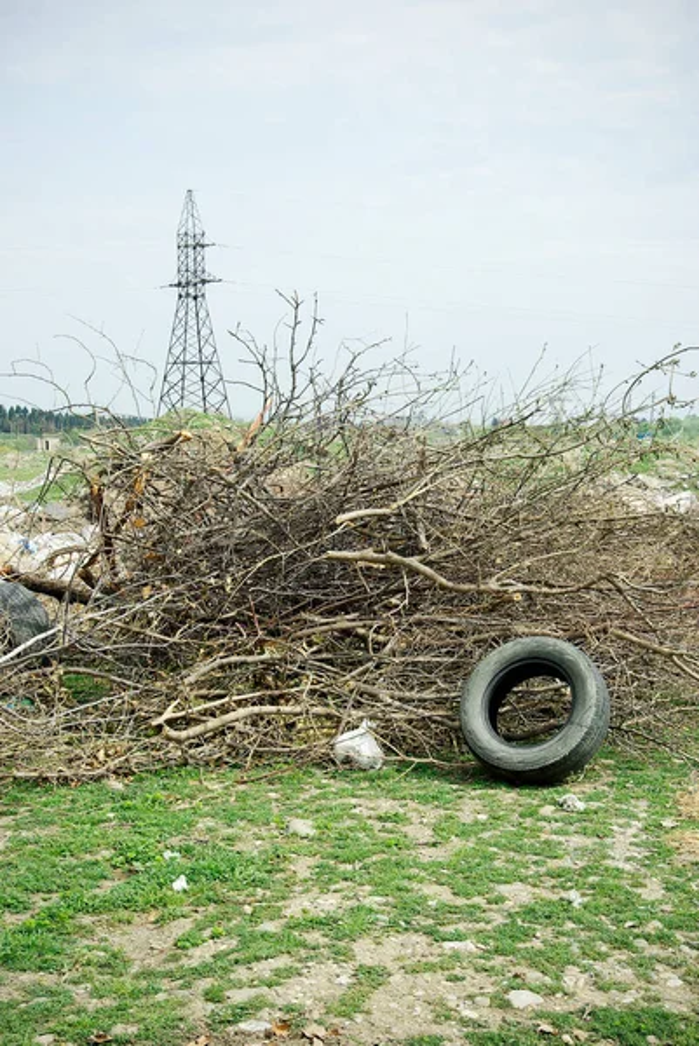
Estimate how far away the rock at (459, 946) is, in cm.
439.5
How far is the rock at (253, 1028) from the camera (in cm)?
377.2
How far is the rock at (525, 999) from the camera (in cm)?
396.7
